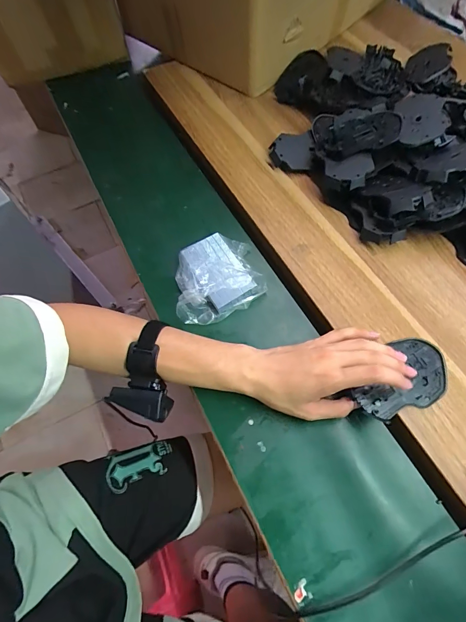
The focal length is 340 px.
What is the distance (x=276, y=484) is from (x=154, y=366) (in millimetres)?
185

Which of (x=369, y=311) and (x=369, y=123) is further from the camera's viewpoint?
(x=369, y=123)

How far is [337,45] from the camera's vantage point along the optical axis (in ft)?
2.281

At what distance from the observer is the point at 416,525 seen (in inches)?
13.28

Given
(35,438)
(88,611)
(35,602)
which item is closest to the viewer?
(35,602)

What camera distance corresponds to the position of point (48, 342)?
0.370 metres

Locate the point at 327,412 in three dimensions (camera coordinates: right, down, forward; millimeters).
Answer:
(102, 109, 360)

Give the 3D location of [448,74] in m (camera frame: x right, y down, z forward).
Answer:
(0.402, -0.442, 0.627)

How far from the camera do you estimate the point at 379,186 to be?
0.473 m

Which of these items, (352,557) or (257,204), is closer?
(352,557)

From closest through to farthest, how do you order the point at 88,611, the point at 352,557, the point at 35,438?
the point at 352,557, the point at 88,611, the point at 35,438

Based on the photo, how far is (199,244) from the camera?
0.475 meters

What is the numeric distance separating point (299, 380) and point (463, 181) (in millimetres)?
361

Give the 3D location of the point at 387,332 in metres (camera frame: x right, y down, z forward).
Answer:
(0.182, 0.026, 0.397)

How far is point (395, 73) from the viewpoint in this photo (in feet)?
2.169

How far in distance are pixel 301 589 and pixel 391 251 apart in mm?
396

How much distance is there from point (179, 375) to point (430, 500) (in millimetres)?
294

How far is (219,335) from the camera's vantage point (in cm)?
44.1

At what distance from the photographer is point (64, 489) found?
475mm

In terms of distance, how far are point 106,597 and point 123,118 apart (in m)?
0.797

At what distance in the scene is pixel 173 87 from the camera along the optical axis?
0.595 meters

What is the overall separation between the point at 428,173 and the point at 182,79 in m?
0.453
